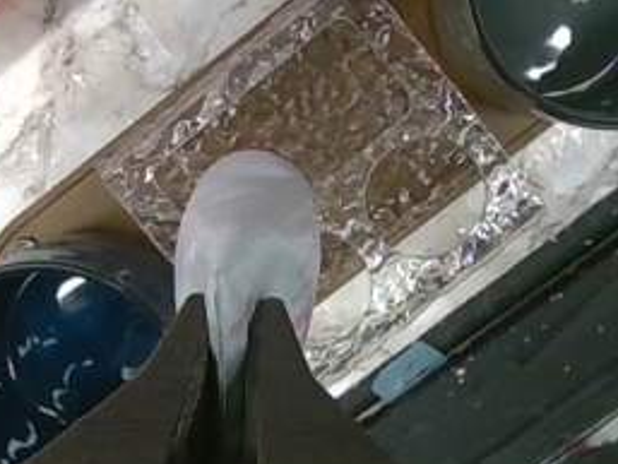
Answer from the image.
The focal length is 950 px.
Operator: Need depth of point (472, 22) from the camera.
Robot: 10.9 inches.
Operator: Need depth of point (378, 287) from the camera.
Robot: 11.7 inches.
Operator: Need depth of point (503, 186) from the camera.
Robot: 11.5 inches.
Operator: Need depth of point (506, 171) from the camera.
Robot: 11.4 inches.
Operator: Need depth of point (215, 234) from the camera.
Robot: 5.9 inches.
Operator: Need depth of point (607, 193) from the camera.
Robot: 15.8 inches.
